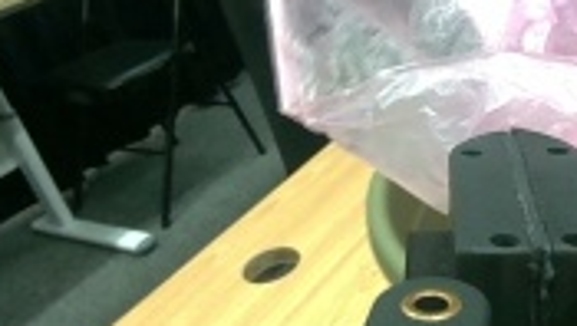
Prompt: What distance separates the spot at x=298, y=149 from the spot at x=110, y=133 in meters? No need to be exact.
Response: My estimate is 1.0 m.

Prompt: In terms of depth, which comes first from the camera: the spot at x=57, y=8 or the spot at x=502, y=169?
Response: The spot at x=502, y=169, I think.

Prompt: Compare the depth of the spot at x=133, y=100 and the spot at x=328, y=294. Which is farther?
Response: Looks like the spot at x=133, y=100.

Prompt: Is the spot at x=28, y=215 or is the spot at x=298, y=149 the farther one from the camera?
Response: That's the spot at x=28, y=215.

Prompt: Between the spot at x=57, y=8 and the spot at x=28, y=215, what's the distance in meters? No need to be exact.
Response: About 0.7 m apart.

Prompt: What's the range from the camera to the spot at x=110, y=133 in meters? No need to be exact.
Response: That's 2.6 m.

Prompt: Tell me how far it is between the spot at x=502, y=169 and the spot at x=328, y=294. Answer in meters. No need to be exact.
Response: approx 0.5 m

